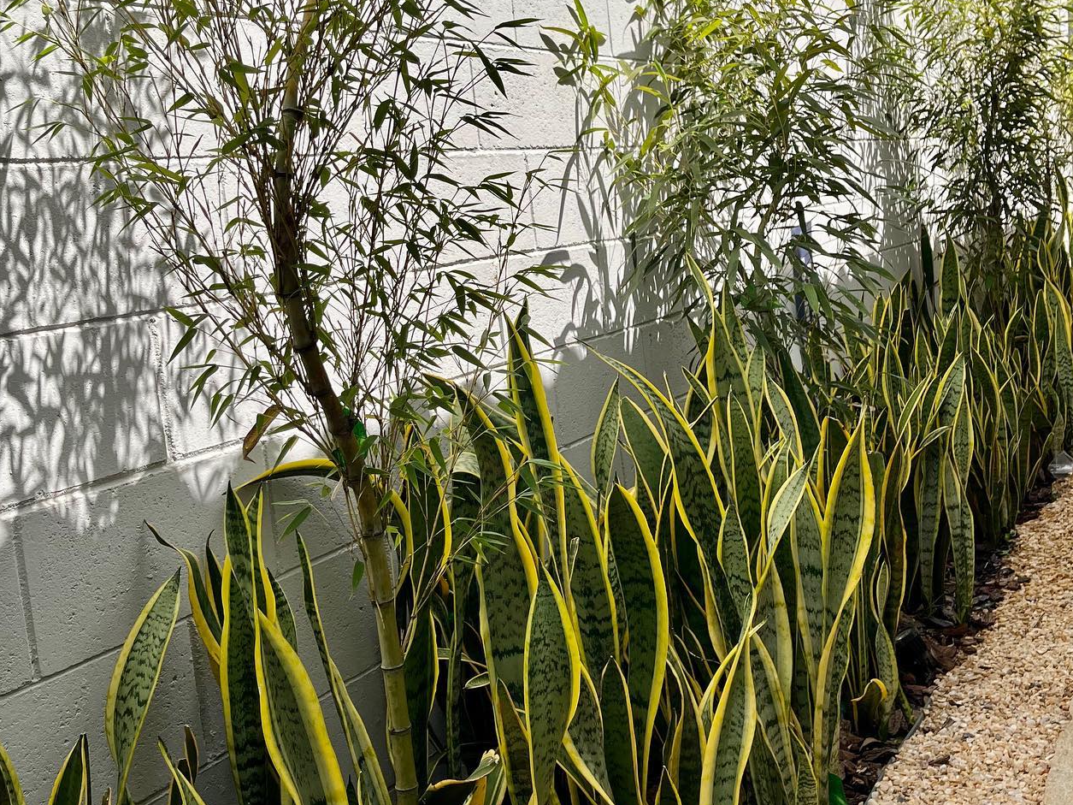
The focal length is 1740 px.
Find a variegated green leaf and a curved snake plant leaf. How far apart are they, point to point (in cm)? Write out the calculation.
Variegated green leaf: at (138, 676), depth ≈ 203.2 cm
Curved snake plant leaf: at (641, 612), depth ≈ 211.1 cm
Gap in the image plane ≈ 59.3 cm
Depth gap = 211.1 − 203.2 = 7.9 cm
Distance = √(gap in the image plane² + depth gap²) = √(59.3² + 7.9²) = 59.8 cm
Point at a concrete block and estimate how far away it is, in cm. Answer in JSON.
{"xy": [113, 556], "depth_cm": 210.4}
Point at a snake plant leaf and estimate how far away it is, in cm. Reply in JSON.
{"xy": [347, 707], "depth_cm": 202.9}
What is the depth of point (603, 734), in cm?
198.7
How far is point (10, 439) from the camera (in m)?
1.980
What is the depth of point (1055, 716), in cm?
274.9
